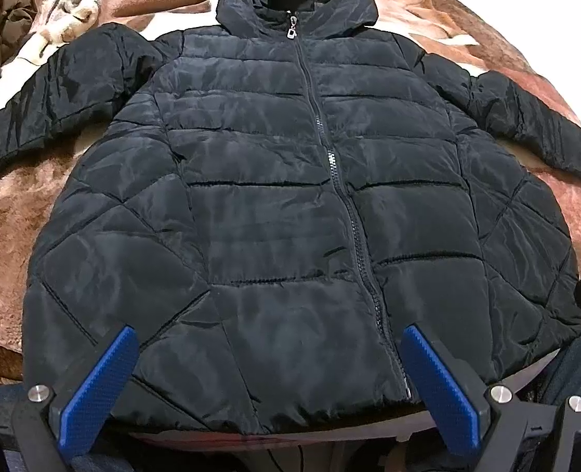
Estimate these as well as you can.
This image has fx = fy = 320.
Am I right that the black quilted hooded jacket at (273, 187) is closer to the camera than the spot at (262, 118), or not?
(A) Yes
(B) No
(A) Yes
